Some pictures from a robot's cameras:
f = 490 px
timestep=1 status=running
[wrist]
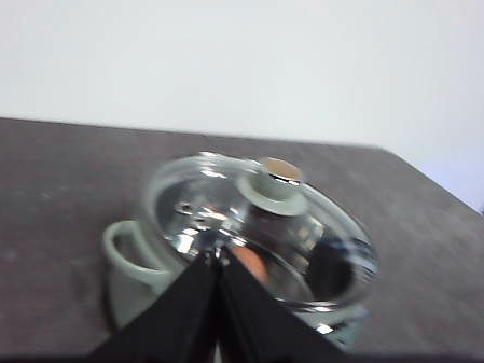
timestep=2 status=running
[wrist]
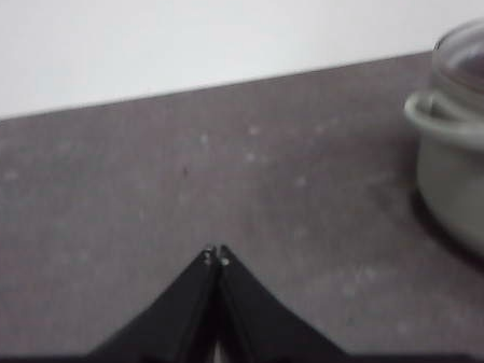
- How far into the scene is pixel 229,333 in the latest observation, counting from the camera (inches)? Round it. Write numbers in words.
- four inches
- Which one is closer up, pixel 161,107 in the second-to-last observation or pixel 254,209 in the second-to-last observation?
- pixel 254,209 in the second-to-last observation
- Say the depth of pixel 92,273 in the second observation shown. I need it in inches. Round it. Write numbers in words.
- sixteen inches
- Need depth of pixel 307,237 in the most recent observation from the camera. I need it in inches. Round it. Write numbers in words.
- seventeen inches
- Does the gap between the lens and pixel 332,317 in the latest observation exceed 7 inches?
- yes
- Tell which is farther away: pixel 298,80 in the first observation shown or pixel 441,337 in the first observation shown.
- pixel 298,80 in the first observation shown
